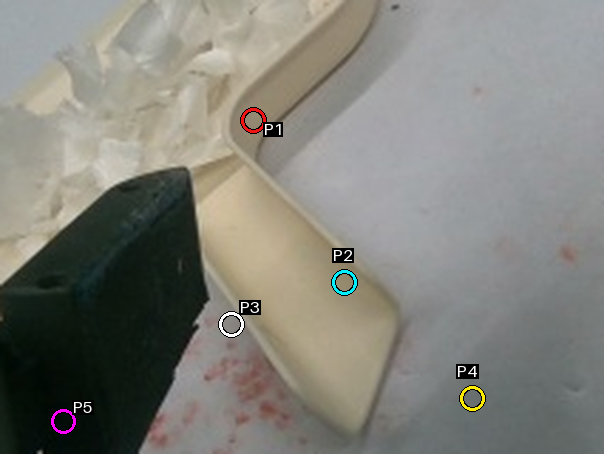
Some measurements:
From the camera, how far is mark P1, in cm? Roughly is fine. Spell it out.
eighteen centimetres
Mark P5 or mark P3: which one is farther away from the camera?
mark P3
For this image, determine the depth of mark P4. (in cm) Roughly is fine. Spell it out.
thirteen centimetres
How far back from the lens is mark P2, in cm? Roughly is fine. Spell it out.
fifteen centimetres
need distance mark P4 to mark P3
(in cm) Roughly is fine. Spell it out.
six centimetres
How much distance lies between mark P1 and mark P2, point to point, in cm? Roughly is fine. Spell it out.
six centimetres
